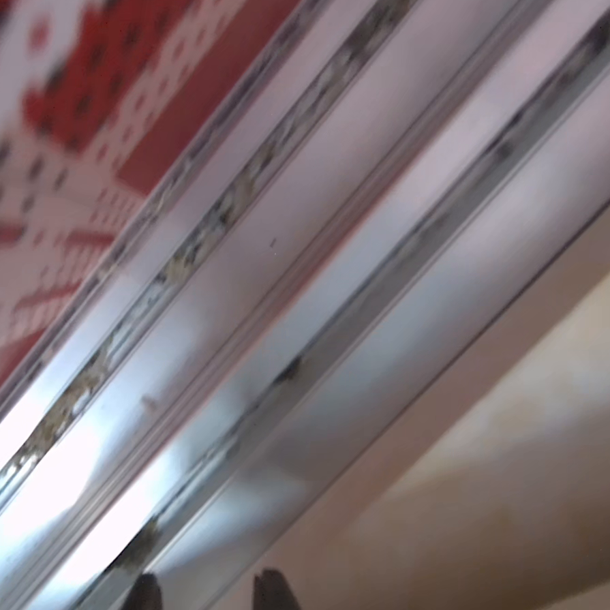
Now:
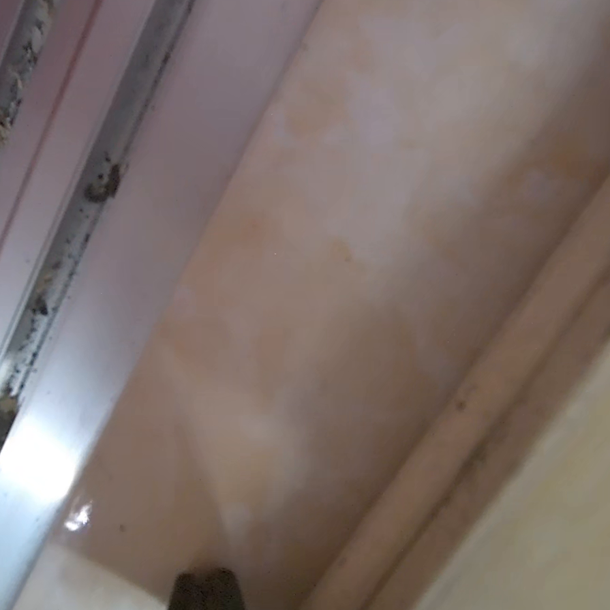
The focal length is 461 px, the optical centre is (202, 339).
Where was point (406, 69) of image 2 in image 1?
[590, 397]
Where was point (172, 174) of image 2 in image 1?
[362, 393]
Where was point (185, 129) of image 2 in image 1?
[382, 363]
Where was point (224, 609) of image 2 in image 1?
on the gripper
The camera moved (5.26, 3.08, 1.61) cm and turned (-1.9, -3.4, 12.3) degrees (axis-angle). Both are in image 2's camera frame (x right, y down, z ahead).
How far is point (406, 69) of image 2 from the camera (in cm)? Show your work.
Match in image 1: (590, 397)
Lens distortion: small, but non-square pixels can throw off triangulation
Estimated depth ~ 7.4 cm
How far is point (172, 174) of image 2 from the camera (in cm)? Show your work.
Match in image 1: (362, 393)
Lens distortion: small, but non-square pixels can throw off triangulation
Estimated depth ~ 9.3 cm
